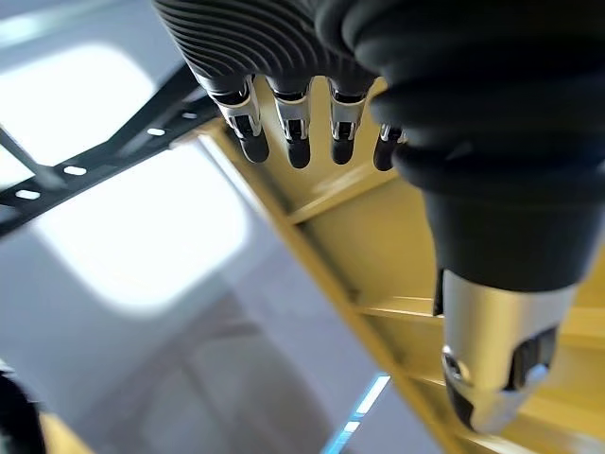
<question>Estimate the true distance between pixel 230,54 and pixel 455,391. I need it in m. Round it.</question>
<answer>0.11 m</answer>
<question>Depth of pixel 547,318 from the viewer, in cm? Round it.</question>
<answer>6 cm</answer>
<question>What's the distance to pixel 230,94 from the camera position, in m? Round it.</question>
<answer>0.12 m</answer>
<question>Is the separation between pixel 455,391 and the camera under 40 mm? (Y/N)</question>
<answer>N</answer>
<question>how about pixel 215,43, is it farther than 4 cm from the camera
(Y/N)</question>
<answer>Y</answer>
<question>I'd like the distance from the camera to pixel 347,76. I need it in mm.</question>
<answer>101 mm</answer>
